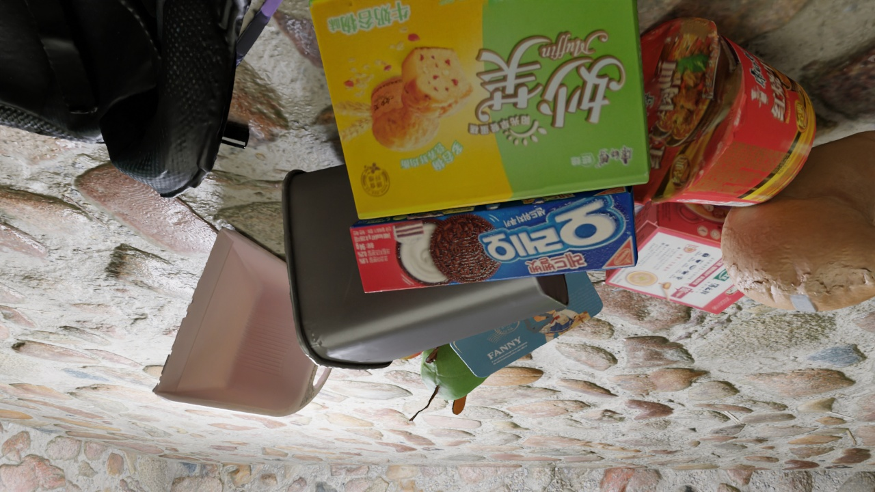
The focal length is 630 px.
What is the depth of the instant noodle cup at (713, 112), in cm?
48.4
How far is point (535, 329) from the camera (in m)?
0.682
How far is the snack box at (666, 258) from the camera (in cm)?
61.0
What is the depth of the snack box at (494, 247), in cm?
47.0
